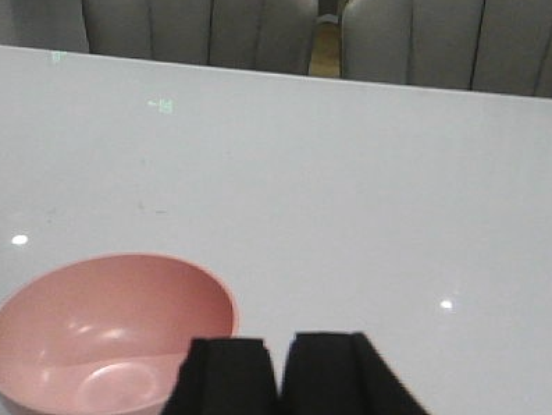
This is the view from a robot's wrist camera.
> Estimate the distance from the camera to the point at (437, 75).
A. 376.4 cm
B. 126.5 cm
C. 218.2 cm
B.
> what is distance of the point at (484, 405) to the camera
A. 190.7 cm
B. 67.2 cm
C. 39.9 cm
D. 113.2 cm
C.
> So how far away from us is the point at (533, 59) in this picture?
A. 74.4 cm
B. 119.6 cm
B.
